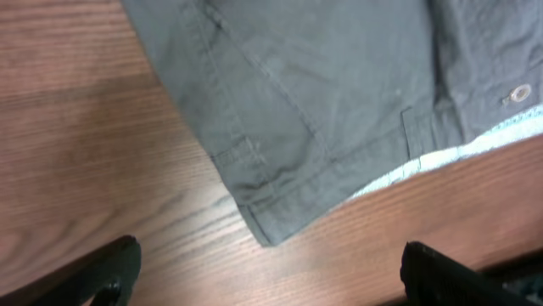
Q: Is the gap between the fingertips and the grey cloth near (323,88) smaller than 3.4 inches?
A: no
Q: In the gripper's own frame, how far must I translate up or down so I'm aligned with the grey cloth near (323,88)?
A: up: 1.0 inches
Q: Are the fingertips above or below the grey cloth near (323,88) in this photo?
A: below
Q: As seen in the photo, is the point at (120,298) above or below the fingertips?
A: below
